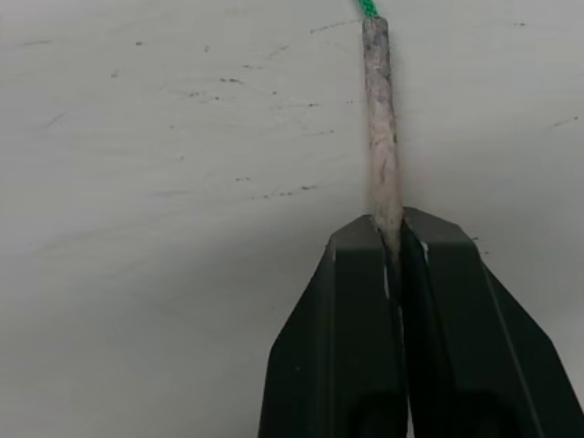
Guess how far the point at 107,216 is from the lens. Reply in plain English.
Answer: Around 9.8 cm.
Between the point at 516,304 and the point at 261,0, which is at greater depth? Reply in plain English.
Answer: It would be the point at 261,0.
I want to know how far the point at 516,304 is from the point at 172,6. Reply in plain English.
Answer: It's about 8.0 cm.
Checking: how far is the point at 551,27 from my camera right now? Reply in plain English.
Answer: I'd say 10.6 cm.
